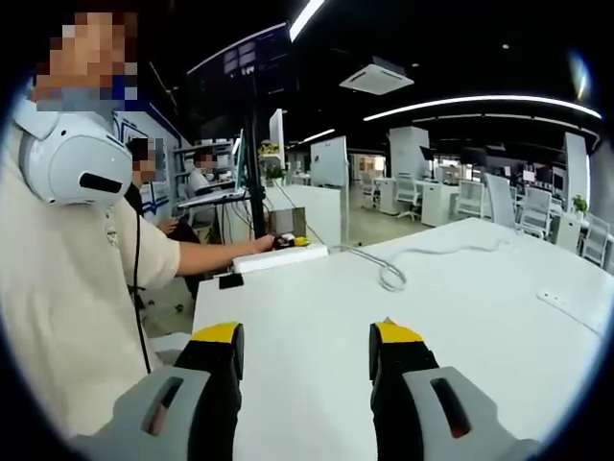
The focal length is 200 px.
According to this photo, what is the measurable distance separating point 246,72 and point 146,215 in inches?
103.83

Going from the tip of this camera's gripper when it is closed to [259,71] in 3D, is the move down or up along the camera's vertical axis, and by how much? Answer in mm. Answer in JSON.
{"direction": "up", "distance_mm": 676}

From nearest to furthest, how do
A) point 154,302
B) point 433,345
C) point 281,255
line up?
point 433,345
point 281,255
point 154,302

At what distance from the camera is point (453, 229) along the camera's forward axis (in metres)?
0.613

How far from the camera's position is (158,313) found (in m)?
1.196

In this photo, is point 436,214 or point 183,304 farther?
point 436,214

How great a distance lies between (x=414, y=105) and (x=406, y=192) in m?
2.015

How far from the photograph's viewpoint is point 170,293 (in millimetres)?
1479

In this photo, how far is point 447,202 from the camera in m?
2.866

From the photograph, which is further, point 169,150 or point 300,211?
point 169,150

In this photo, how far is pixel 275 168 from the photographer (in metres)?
2.846

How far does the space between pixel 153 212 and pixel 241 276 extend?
10.116ft

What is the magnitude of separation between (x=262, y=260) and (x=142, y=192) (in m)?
2.865

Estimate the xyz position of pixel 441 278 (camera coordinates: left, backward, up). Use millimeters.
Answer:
(-272, -333, -89)

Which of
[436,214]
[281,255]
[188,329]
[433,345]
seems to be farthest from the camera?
[436,214]

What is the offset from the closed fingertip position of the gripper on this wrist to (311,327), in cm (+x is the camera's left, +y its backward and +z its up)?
(0.5, -12.2, -7.1)

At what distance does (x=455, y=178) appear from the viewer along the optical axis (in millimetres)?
4116

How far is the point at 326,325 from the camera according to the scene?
25.4cm

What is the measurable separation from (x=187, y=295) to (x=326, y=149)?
2.269 metres

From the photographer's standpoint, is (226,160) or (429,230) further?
(226,160)

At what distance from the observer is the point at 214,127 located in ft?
2.792

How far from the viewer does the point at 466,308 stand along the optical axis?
0.233 metres

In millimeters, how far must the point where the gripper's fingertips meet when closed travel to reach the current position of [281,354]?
122

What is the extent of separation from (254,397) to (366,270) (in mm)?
317

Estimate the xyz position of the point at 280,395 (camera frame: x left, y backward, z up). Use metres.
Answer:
(0.025, -0.150, -0.158)

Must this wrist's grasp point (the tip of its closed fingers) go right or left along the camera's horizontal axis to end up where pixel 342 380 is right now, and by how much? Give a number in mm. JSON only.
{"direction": "right", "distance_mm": 26}

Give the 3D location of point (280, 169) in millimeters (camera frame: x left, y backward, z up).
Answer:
(383, -2856, 945)
